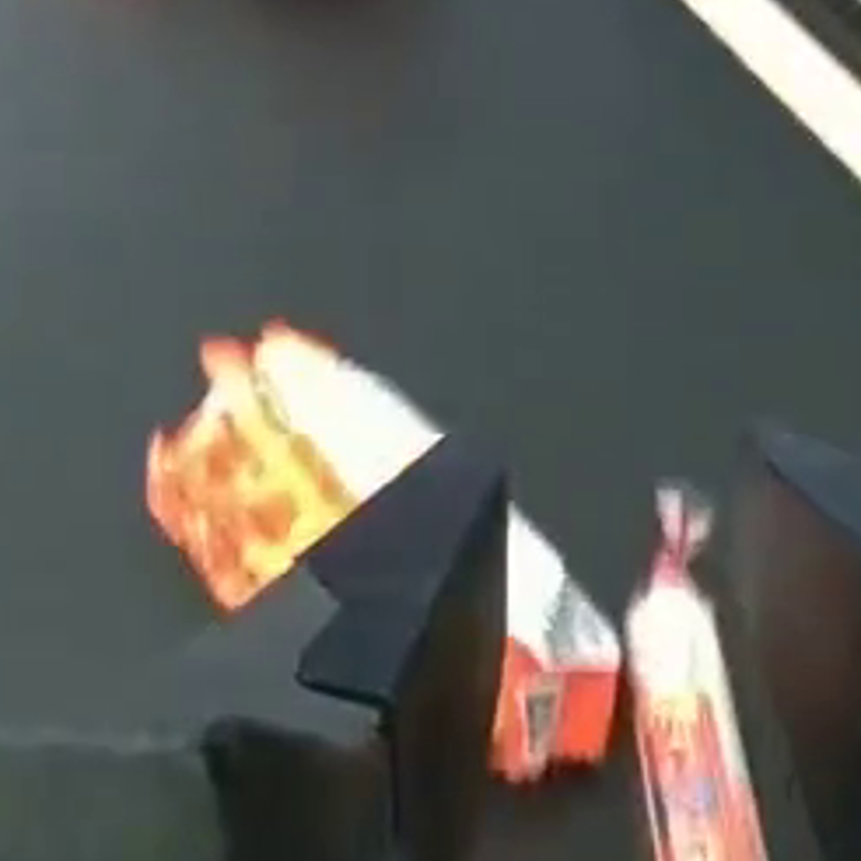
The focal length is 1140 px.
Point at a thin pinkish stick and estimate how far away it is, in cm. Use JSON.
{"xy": [691, 698], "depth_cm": 14.0}
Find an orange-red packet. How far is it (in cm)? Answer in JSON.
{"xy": [264, 463], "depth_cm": 15.4}
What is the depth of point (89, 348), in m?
0.183
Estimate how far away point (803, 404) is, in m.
0.181
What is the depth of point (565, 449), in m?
0.174
